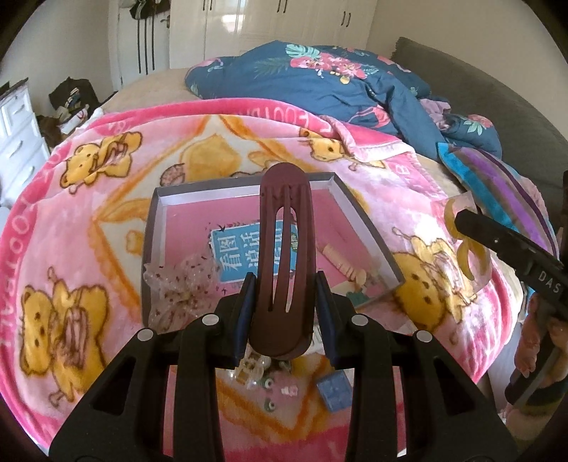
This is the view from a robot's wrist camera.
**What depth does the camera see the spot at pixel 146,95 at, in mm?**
700mm

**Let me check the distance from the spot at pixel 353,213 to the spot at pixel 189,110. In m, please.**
0.480m

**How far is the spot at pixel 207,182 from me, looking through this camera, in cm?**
31.3cm

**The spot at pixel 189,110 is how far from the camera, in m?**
0.481m

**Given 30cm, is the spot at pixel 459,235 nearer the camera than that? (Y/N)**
Y

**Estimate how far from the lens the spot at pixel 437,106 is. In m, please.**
0.816m

